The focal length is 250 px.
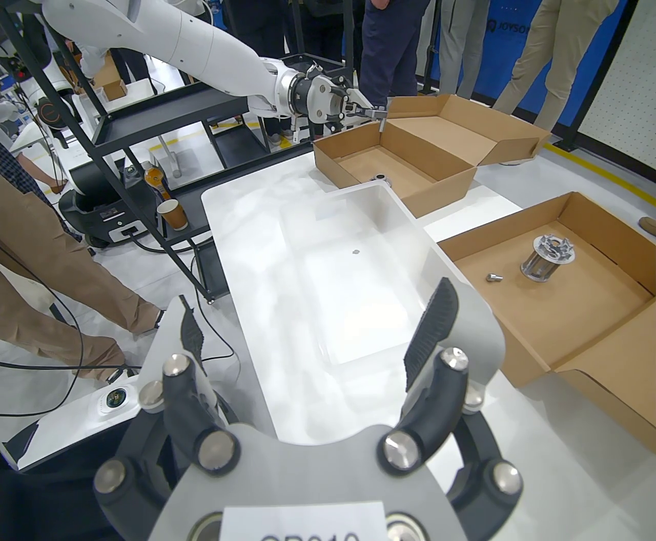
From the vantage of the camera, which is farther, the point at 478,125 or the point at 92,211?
the point at 92,211

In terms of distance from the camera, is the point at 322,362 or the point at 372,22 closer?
the point at 322,362

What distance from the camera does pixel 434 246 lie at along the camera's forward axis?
0.352 metres

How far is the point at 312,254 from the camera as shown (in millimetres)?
462

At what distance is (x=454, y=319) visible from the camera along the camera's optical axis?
8.2cm

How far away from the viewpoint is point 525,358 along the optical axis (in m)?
0.268

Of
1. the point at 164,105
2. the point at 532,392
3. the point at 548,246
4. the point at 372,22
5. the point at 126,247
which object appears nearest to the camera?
the point at 532,392

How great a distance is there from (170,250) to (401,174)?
33.25 inches

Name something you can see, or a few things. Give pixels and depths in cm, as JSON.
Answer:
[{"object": "like label", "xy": [303, 521], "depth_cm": 4.5}, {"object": "blue board", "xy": [508, 25], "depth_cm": 149.9}]

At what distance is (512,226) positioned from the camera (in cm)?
42.3

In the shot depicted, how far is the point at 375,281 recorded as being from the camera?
0.410 m

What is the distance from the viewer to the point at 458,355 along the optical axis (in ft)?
0.251

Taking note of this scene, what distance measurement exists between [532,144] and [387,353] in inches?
22.90

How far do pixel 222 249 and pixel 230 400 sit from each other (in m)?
0.706

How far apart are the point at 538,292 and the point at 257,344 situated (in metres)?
0.444

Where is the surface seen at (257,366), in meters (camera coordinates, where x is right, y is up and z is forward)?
(-0.095, -0.143, 0.349)

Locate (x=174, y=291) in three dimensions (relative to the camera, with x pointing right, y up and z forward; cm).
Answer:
(-79.1, -13.3, 128.8)

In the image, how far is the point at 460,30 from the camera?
1378mm
